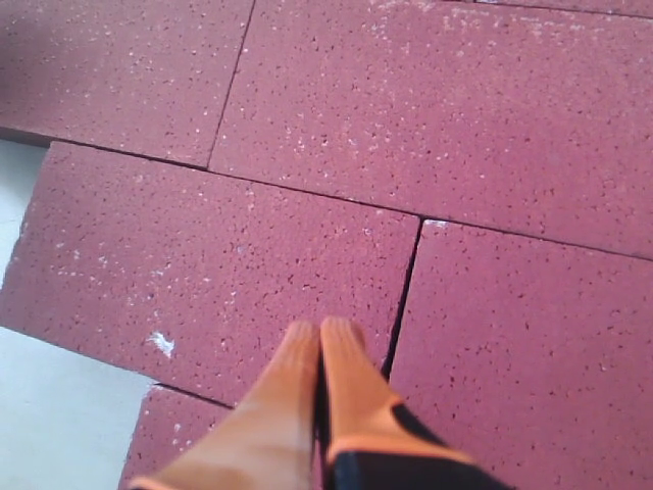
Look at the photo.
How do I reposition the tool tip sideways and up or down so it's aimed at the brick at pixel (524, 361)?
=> Aligning the claw with the brick at pixel (524, 361) in the tool frame takes 94 mm to the right and 70 mm down.
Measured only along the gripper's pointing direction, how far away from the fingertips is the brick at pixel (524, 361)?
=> The forward distance from the fingertips along the gripper's pointing direction to the brick at pixel (524, 361) is 94 mm.
